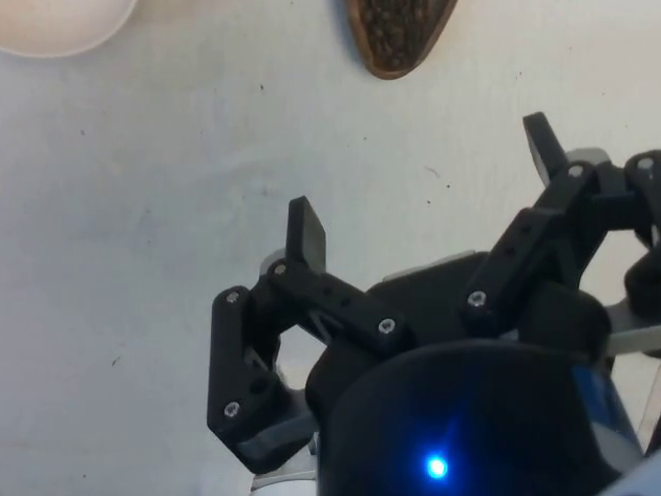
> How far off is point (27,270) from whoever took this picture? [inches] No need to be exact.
21
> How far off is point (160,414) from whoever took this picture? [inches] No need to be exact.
26
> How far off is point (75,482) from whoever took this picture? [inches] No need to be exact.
29
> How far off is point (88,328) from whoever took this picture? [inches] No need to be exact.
23
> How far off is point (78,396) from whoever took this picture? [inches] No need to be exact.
25
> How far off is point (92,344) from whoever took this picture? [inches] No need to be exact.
23
